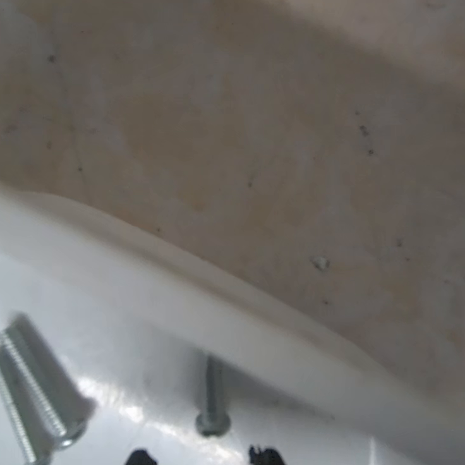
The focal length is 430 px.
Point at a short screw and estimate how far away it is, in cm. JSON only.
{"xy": [66, 423], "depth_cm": 11.8}
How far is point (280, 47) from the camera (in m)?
0.104
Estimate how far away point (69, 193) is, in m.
0.110
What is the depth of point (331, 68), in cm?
10.4
